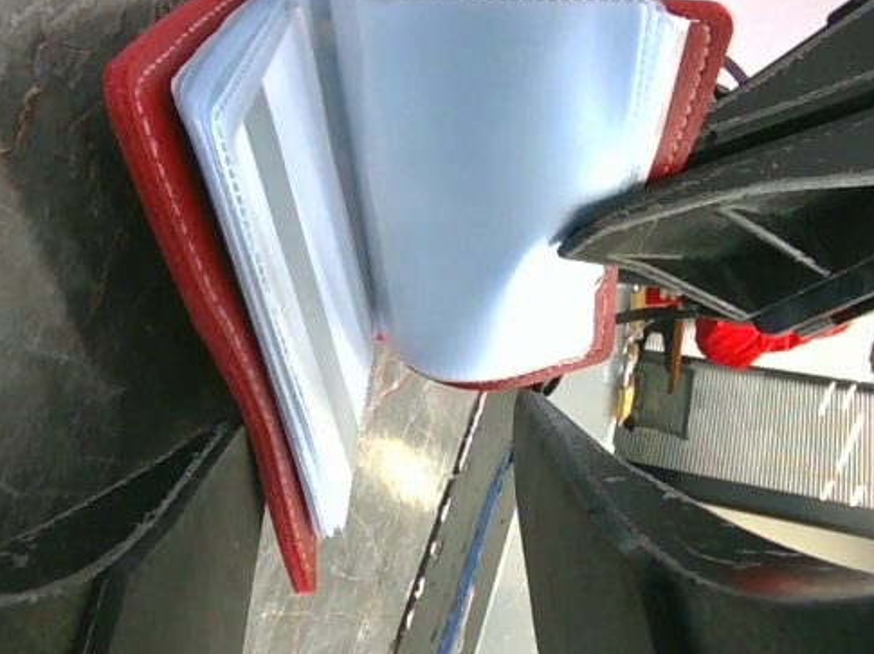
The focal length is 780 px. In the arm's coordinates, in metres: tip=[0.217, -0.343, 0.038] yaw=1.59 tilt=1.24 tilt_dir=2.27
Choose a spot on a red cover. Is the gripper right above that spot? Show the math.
Red cover: pixel (139, 74)
Spot straight below the gripper: (339, 400)
Offset right in the image ~ -0.045 m
Offset up in the image ~ 0.060 m
Image right, in the arm's axes = (cos(yaw), sin(yaw)) = (cos(1.59), sin(1.59)) = (-0.019, 1.000)
Image up, in the arm's axes = (-sin(yaw), cos(yaw)) = (-1.000, -0.019)
Move = offset right * image right + offset up * image up = -0.045 * (-0.019, 1.000) + 0.060 * (-1.000, -0.019) = (-0.059, -0.046) m
Target = tip + move = (0.217, -0.343) + (-0.059, -0.046) = (0.158, -0.389) m
Length of the move = sqrt((-0.059)**2 + (-0.046)**2) = 0.075 m
Lined up (within 0.02 m)? 0.075 >= 0.02, so no
